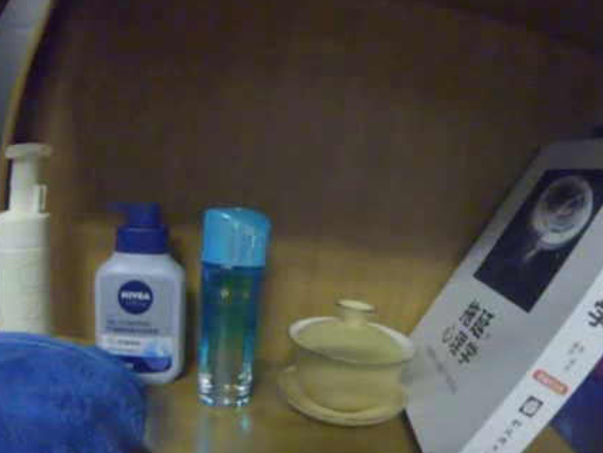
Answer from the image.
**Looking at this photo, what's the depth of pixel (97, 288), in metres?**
0.285 metres.

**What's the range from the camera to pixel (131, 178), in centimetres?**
35.4 centimetres.

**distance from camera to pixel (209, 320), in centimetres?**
27.1 centimetres.

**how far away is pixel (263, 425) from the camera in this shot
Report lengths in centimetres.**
25.3 centimetres.

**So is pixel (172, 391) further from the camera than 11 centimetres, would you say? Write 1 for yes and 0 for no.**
1

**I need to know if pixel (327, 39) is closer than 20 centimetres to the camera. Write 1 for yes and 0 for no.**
0

